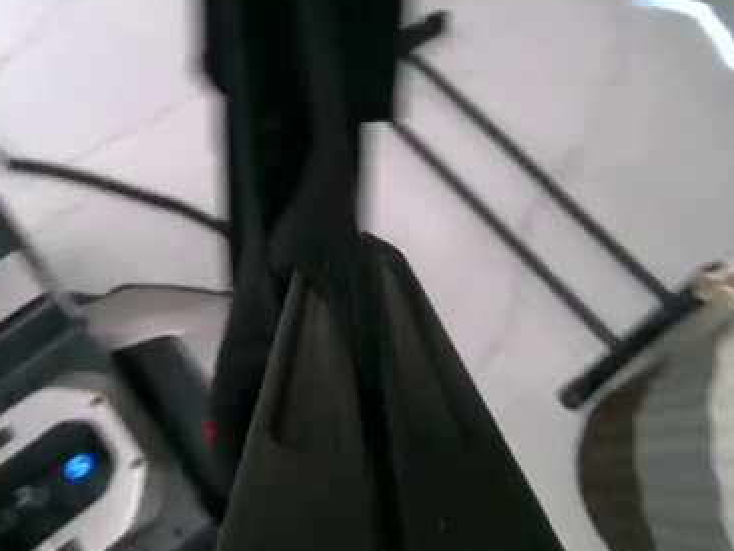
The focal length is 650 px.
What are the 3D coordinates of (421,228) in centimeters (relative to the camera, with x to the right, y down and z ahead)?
(9.4, -8.4, 117.9)

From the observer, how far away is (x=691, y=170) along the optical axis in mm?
1331

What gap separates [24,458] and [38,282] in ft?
0.472

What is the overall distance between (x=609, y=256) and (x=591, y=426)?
0.329 m

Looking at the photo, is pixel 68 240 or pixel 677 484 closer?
pixel 677 484

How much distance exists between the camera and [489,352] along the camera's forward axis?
1106mm

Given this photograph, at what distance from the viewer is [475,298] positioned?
1141 mm

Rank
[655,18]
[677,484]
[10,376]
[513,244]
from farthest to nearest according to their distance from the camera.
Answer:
[655,18] → [513,244] → [677,484] → [10,376]

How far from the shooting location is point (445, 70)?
134.1 cm

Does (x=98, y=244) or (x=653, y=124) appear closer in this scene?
(x=98, y=244)

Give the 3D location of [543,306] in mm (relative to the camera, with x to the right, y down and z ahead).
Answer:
(299, 53, 1157)

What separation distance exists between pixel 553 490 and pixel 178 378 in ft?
2.017

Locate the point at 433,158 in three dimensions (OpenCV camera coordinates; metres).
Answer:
(0.121, -0.219, 1.236)

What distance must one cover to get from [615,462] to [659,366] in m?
0.151

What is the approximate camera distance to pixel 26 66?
1.159 metres

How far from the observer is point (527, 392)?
1089 mm

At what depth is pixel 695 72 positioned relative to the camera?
144.0 centimetres

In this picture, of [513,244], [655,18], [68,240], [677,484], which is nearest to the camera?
[677,484]

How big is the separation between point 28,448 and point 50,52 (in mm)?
964

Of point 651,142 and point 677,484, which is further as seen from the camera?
point 651,142

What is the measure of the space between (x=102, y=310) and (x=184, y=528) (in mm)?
359

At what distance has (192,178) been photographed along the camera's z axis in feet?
3.728

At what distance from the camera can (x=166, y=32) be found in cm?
125.8
